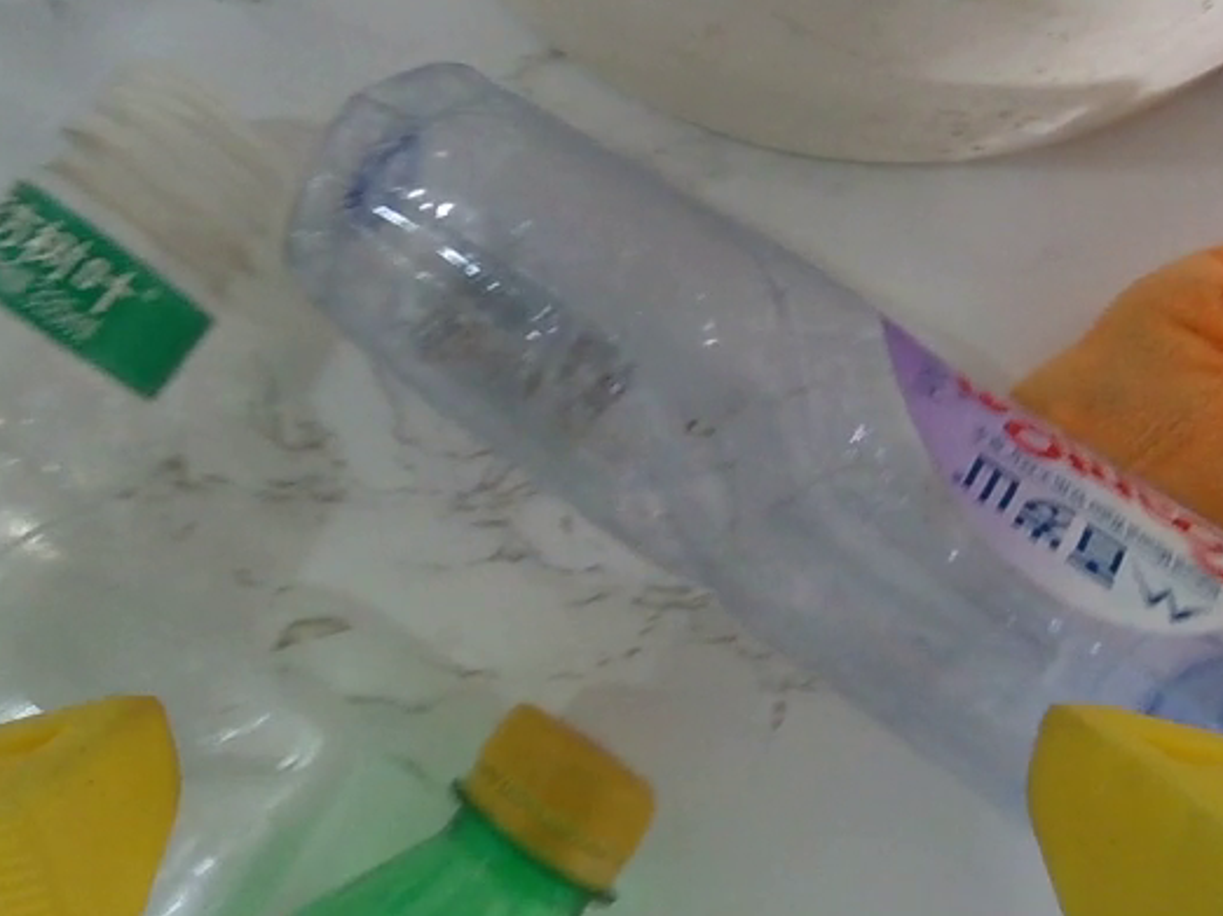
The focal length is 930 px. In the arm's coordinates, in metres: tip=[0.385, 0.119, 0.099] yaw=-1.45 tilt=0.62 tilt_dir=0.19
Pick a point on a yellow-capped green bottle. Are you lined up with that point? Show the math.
Yellow-capped green bottle: at (540, 797)
Going straight down, the gripper lands at: (624, 667)
Offset right in the image: about -0.012 m
Offset up in the image: about -0.018 m
Image right, in the arm's axes = (cos(yaw), sin(yaw)) = (cos(-1.45), sin(-1.45)) = (0.121, -0.993)
Image up, in the arm's axes = (-sin(yaw), cos(yaw)) = (0.993, 0.121)
Move = offset right * image right + offset up * image up = -0.012 * (0.121, -0.993) + (-0.018) * (0.993, 0.121) = (-0.019, 0.010) m
Target = tip + move = (0.385, 0.119) + (-0.019, 0.010) = (0.366, 0.129) m
Distance to move = sqrt((-0.019)^2 + 0.010^2) = 0.021 m
Lined up (within 0.02 m)? 0.021 >= 0.02, so no
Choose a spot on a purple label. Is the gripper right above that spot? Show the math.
Purple label: at (1071, 509)
Going straight down, the gripper lands at: (624, 667)
Offset right in the image: about 0.062 m
Offset up in the image: about 0.027 m
Image right, in the arm's axes = (cos(yaw), sin(yaw)) = (cos(-1.45), sin(-1.45)) = (0.121, -0.993)
Image up, in the arm's axes = (-sin(yaw), cos(yaw)) = (0.993, 0.121)
Move = offset right * image right + offset up * image up = 0.062 * (0.121, -0.993) + 0.027 * (0.993, 0.121) = (0.034, -0.058) m
Target = tip + move = (0.385, 0.119) + (0.034, -0.058) = (0.419, 0.061) m
Distance to move = sqrt(0.034^2 + (-0.058)^2) = 0.067 m
Lined up (within 0.02 m)? 0.067 >= 0.02, so no
